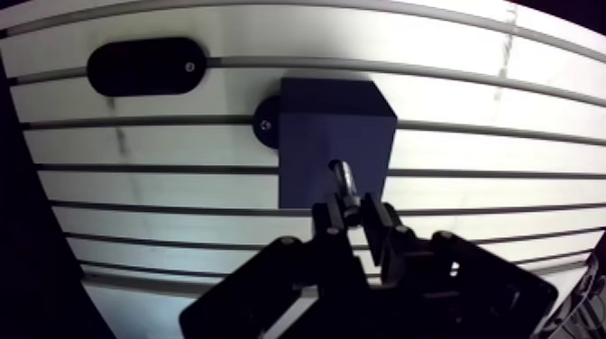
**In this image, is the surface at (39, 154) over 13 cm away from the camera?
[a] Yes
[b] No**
a

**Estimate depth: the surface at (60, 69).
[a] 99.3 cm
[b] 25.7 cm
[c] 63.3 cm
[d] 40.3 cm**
b

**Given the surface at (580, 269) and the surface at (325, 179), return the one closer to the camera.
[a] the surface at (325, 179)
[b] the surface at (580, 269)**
a

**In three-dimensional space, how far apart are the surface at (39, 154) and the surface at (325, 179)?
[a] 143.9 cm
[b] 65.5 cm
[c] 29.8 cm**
c

